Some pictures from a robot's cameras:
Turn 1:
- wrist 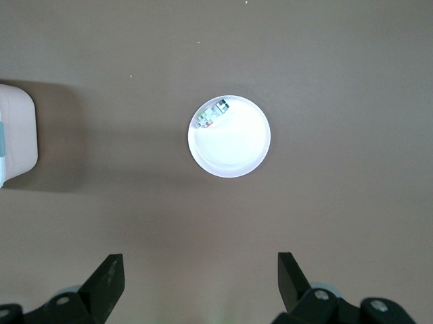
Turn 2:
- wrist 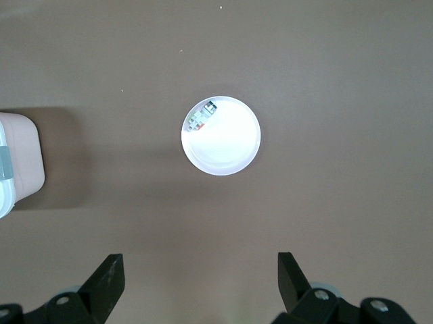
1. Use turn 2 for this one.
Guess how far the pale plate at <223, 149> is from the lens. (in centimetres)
About 62.9 centimetres from the camera.
